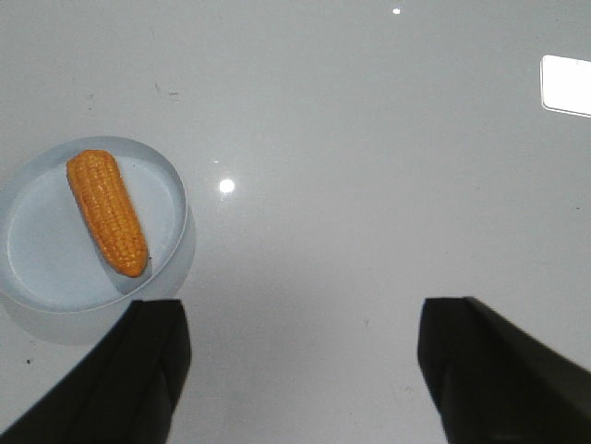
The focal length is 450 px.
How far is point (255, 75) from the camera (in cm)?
53.4
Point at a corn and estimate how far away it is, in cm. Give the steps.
Pixel: (97, 185)
Edge pixels: (84, 151), (132, 277)
Size in pixels = √((132 - 84)² + (277 - 151)²) = 135 px
Actual size ≈ 12.9 cm
Depth = focal length · actual size / size in pixels = 450 · 12.9 / 135 = 43.0 cm
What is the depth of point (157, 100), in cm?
51.4
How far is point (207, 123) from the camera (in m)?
0.501
